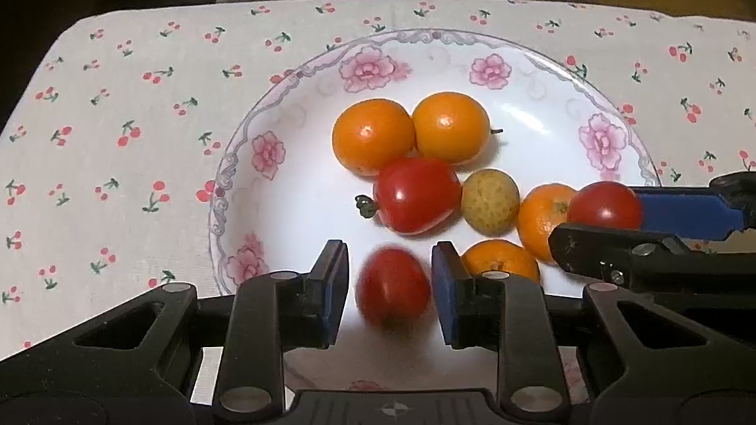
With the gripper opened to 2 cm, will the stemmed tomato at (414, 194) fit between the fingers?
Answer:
no
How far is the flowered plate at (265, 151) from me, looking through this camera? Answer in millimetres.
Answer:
It's roughly 209 mm from the lens.
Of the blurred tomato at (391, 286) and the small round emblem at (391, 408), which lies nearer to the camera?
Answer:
It looks like the small round emblem is nearer.
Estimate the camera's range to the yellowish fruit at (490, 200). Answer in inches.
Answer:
The camera is 7.7 in from the yellowish fruit at (490, 200).
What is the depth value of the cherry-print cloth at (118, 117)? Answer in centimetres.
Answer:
Its depth is about 24.7 cm.
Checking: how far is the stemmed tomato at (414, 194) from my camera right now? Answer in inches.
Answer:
About 7.6 in.
